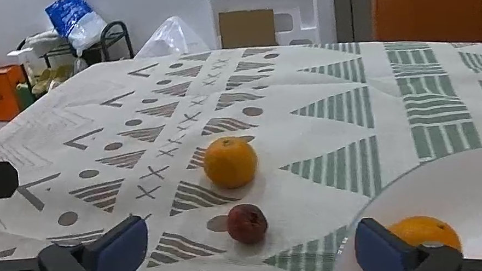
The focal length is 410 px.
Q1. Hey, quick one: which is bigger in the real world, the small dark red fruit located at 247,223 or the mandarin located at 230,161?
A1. mandarin

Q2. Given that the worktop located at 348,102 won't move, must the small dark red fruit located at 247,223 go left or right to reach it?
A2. right

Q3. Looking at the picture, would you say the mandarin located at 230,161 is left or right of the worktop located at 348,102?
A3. left

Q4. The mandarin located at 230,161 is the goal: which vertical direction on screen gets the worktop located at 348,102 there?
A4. down

